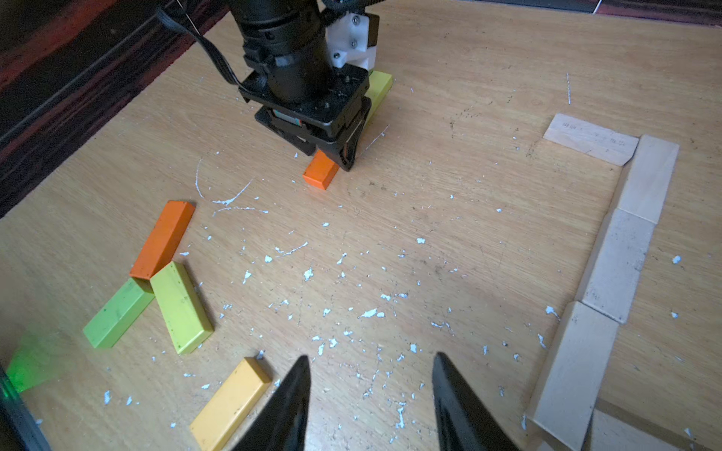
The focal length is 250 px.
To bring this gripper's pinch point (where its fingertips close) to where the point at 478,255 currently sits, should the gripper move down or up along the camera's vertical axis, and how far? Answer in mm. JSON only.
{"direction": "up", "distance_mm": 23}

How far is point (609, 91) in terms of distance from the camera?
0.29 metres

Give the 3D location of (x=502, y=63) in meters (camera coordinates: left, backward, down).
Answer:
(-0.184, -0.337, -0.199)

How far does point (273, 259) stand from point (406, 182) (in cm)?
16.3

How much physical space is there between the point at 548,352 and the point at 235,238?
1.026 ft

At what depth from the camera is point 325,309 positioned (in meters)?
0.24

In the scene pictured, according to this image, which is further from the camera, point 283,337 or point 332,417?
point 283,337

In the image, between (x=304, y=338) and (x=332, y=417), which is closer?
(x=332, y=417)

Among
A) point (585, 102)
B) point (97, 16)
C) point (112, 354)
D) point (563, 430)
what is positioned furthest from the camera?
point (97, 16)

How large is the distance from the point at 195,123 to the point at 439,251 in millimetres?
395

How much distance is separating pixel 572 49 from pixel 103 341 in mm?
625

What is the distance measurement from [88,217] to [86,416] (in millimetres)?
232

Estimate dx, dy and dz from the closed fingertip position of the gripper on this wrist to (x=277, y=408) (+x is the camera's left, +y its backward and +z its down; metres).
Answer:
(0.024, 0.027, -0.004)

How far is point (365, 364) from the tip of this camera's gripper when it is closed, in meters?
0.13

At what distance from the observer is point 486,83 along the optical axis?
0.33m

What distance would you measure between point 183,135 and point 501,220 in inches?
17.37

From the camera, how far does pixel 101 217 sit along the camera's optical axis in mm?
333

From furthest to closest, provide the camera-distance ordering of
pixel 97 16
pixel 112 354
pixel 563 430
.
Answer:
pixel 97 16 > pixel 112 354 > pixel 563 430

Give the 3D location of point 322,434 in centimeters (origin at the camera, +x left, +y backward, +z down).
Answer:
(3.3, -19.8, 15.4)

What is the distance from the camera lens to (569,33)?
0.34 meters

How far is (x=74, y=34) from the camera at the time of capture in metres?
0.40

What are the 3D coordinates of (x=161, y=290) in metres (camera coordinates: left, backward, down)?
(0.207, -0.257, 0.064)

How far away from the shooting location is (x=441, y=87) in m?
0.34

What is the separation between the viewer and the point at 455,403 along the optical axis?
0.232 ft

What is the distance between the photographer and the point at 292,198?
0.30 metres

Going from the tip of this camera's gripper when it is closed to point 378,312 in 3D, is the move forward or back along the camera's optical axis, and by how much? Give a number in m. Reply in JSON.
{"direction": "forward", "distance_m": 0.134}

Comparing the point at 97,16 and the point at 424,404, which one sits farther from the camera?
the point at 97,16
